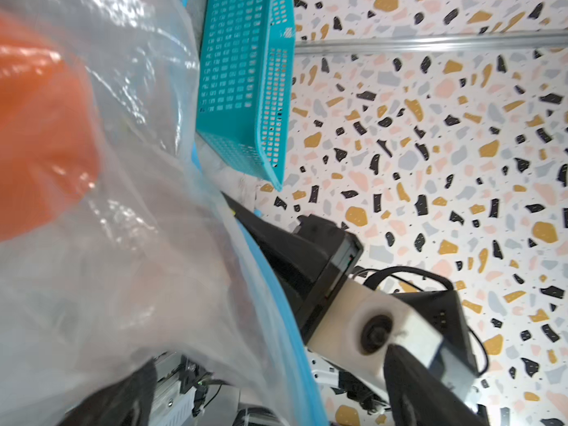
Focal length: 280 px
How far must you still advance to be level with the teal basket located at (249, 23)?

36.4 cm

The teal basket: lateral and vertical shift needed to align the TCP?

left 2.8 cm; up 12.3 cm

